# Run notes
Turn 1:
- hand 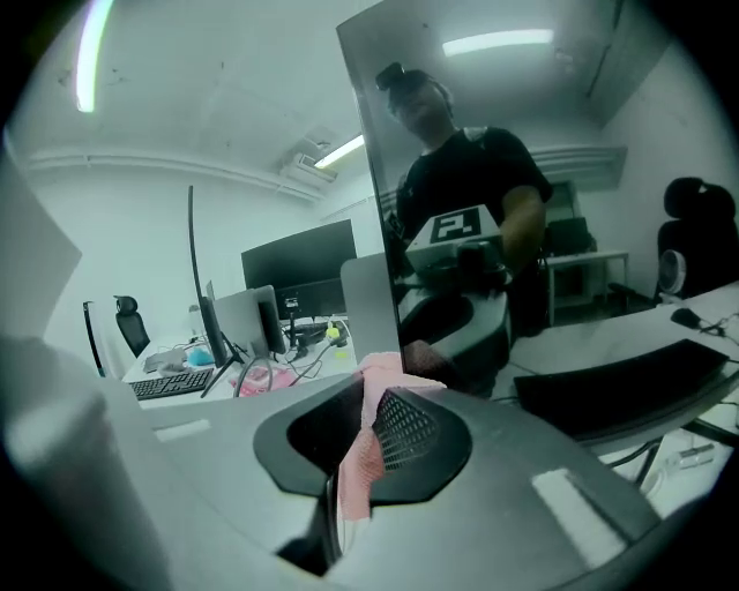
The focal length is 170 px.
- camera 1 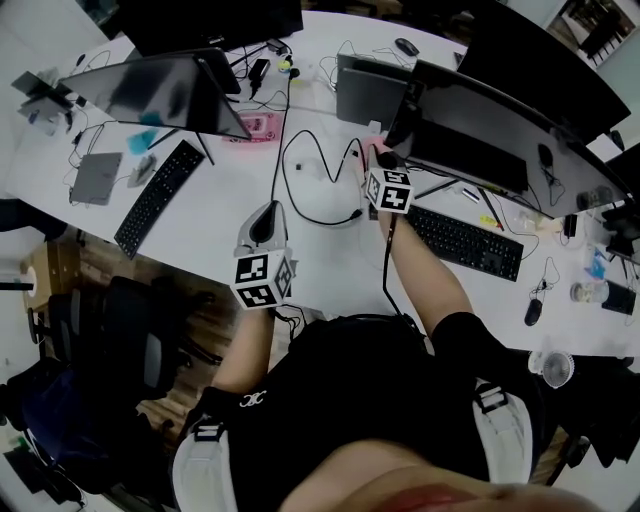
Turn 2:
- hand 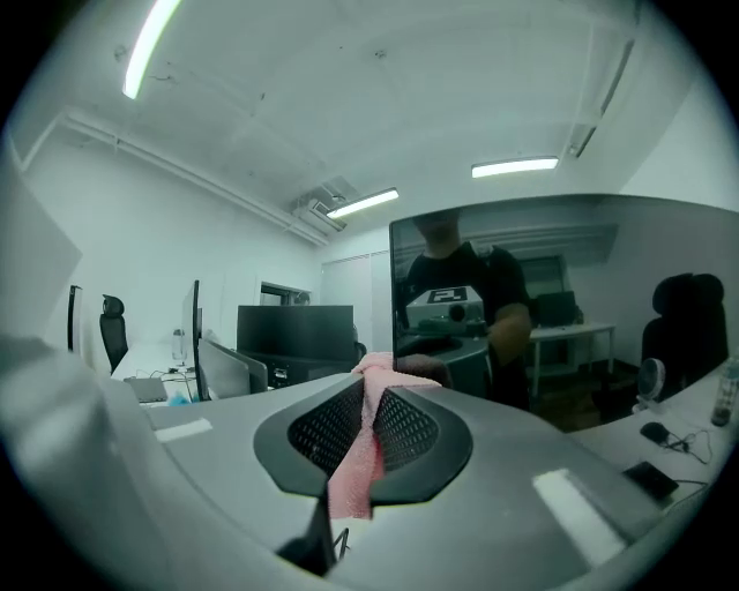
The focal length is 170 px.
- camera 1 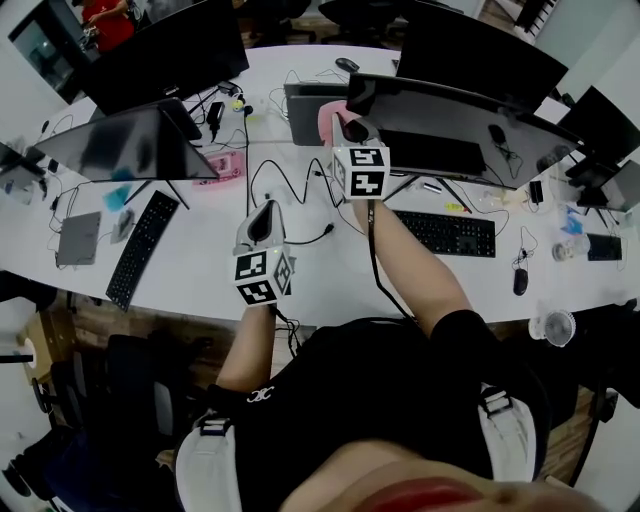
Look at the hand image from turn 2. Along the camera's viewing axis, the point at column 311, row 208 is 277.8 centimetres out.
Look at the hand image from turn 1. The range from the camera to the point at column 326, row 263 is 69.3 centimetres.
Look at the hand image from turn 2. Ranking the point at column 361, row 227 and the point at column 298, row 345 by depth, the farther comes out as the point at column 361, row 227.
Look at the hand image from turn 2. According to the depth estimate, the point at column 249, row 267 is 244.2 centimetres from the camera.
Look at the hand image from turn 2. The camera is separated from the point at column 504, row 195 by 214.4 centimetres.
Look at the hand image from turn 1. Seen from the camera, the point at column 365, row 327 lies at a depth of 26.8 centimetres.
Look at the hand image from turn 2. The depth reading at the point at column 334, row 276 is 340.3 centimetres.
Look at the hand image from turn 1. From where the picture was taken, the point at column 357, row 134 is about 183.6 centimetres away.
